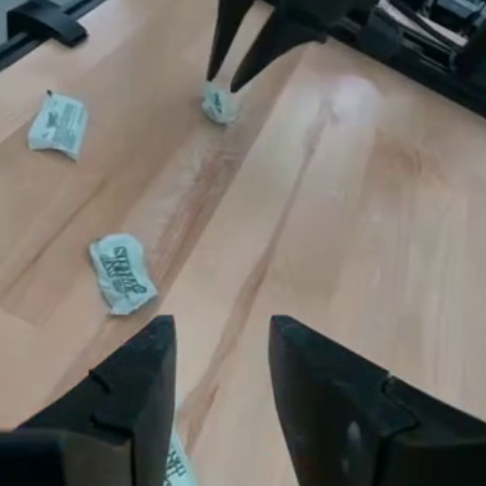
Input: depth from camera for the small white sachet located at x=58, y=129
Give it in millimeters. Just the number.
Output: 317
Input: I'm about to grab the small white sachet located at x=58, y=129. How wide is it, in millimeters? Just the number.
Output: 32
